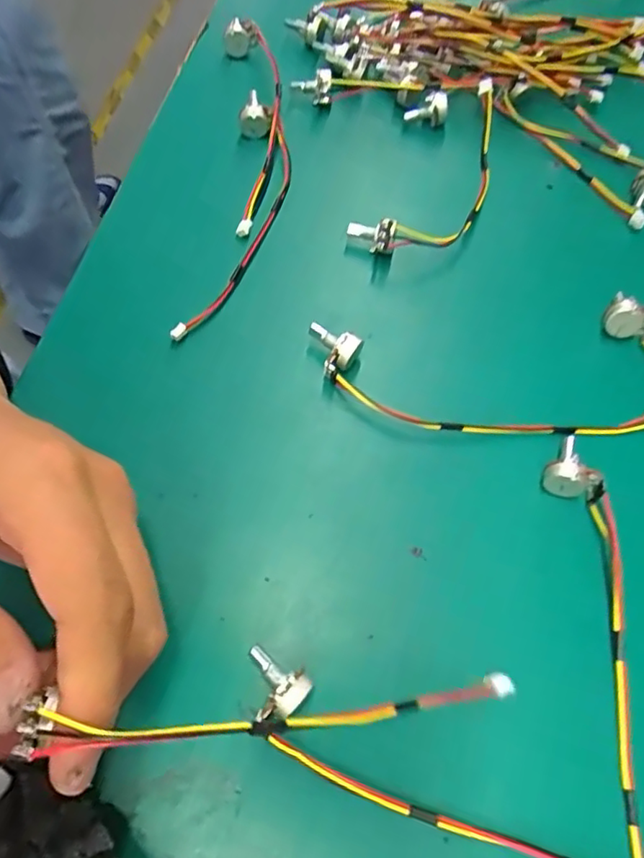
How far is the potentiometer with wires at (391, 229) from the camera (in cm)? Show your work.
Endpoints: (493, 84), (348, 243)
Actual size ≈ 11.4 cm
Size in pixels = √((493 − 348)² + (243 − 84)²) = 215 px
Focal length ≈ 570 px
Depth = focal length × actual size / size in pixels = 570 × 11.4 / 215 = 30.2 cm
